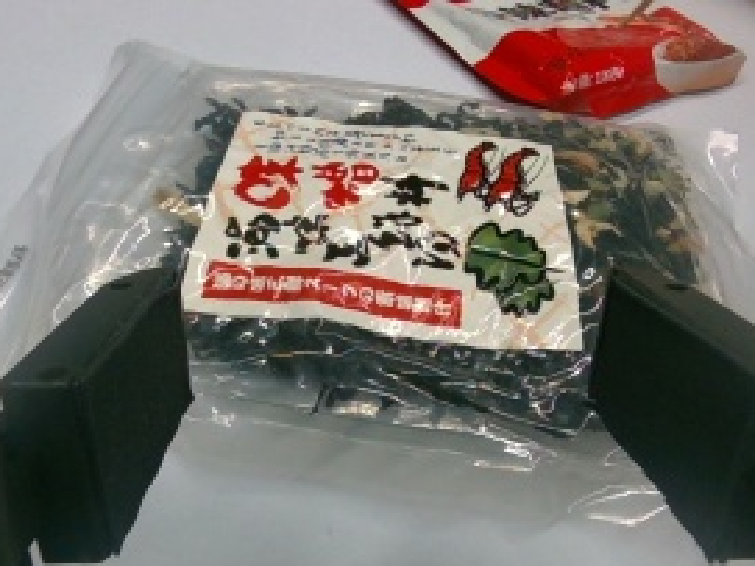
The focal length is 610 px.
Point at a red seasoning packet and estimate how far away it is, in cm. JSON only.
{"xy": [586, 57], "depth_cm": 28.1}
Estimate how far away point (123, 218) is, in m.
0.205
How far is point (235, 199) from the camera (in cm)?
20.4
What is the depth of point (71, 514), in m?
0.076
